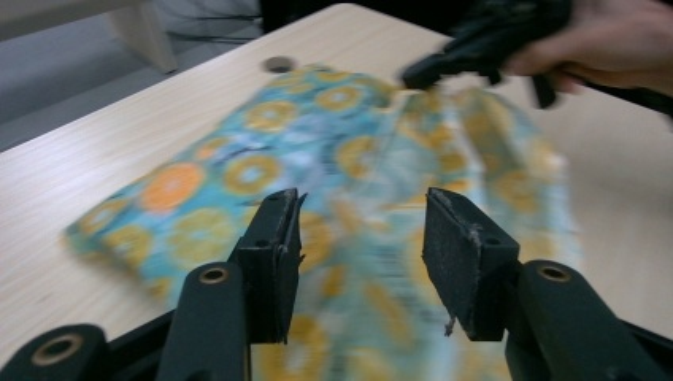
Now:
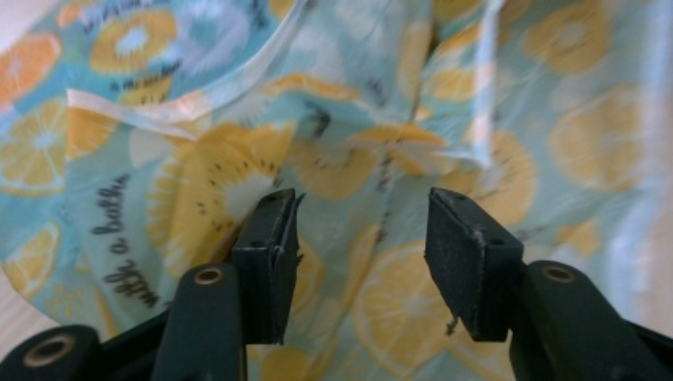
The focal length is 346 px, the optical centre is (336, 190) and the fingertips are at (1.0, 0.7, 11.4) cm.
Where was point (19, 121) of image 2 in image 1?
[181, 220]
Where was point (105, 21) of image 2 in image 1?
[229, 160]
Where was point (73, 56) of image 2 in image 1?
[210, 181]
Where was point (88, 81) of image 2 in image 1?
[221, 199]
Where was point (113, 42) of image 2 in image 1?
[236, 175]
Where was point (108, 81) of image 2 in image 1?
[234, 200]
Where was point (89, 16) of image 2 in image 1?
[217, 156]
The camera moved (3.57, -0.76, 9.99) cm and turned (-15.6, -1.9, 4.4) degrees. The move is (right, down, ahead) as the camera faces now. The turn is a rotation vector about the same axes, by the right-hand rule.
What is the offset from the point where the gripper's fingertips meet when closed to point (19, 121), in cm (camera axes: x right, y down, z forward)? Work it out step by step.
Match in image 1: (181, 220)
Lens distortion: small
Corrected for the turn = (181, 220) rotated by (15.6, 1.9, -4.4) degrees = (192, 137)
Parallax in x = 192 - 19 = 173 px
Pixels from centre = 192 - 336 = -144 px
Depth = (focal length · move right - pixels from centre · move ahead) / parallax = (346 · 3.57 - (-144) · 9.99) / 173 = (1235.22 - (-1438.56)) / 173 = 2673.78 / 173 = 15.5 cm
Right of the camera ≈ -14.4 cm
Down from the camera ≈ -3.1 cm
From the fingertips = (right, down, depth) - fingertips = (-14.4, -3.1, 15.5) - (1.0, 0.7, 11.4) = (-15.4, -3.8, 4.1) cm
If I closed now, would that point be between the fingertips? no
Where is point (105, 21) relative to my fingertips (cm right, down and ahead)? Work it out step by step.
Match in image 1: (229, 160)
Lens distortion: small
Corrected for the turn = (229, 160) rotated by (15.6, 1.9, -4.4) degrees = (230, 70)
Parallax in x = 230 - 105 = 125 px
Pixels from centre = 230 - 336 = -106 px
Depth = (focal length · move right - pixels from centre · move ahead) / parallax = (346 · 3.57 - (-106) · 9.99) / 125 = (1235.22 - (-1058.94)) / 125 = 2294.16 / 125 = 18.4 cm
Right of the camera ≈ -12.5 cm
Down from the camera ≈ -9.1 cm
From the fingertips = (right, down, depth) - fingertips = (-12.5, -9.1, 18.4) - (1.0, 0.7, 11.4) = (-13.5, -9.8, 7.0) cm
If I closed now, would that point be between the fingertips? no
